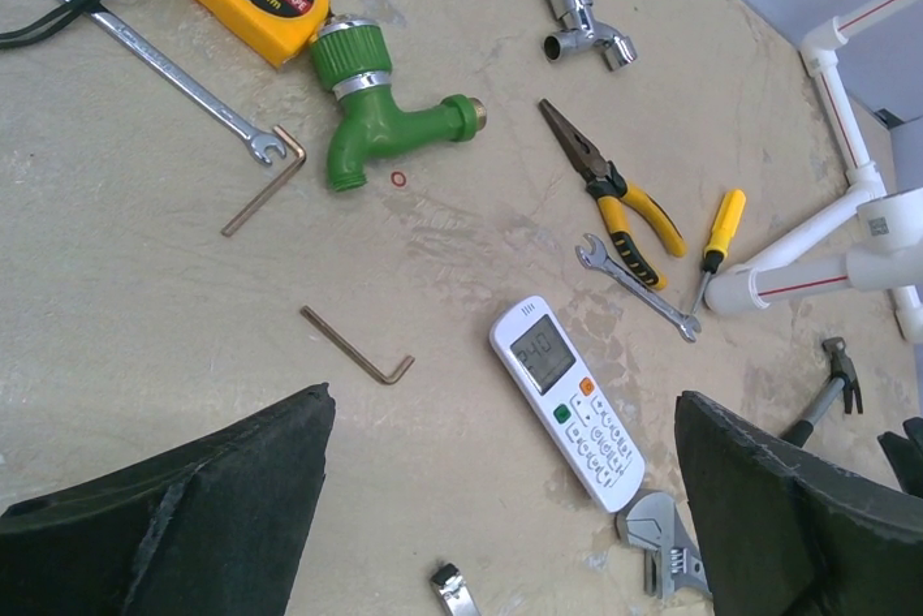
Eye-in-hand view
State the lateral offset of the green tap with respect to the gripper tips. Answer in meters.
0.073 to the left
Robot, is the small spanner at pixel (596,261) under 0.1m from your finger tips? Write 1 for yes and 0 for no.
0
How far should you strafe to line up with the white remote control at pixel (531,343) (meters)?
0.007 to the right
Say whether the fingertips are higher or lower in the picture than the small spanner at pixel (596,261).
lower
